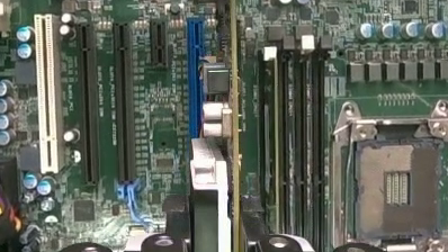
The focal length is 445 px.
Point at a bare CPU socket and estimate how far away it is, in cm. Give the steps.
Pixel: (398, 185)
Edge pixels: (398, 141), (398, 237)
Apparent size = 237 - 141 = 96 px
True size ≈ 5.7 cm
Depth = focal length × true size / apparent size = 445 × 5.7 / 96 = 26.4 cm
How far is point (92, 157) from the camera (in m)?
0.249
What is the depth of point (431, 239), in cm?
25.9
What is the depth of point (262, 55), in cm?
25.1
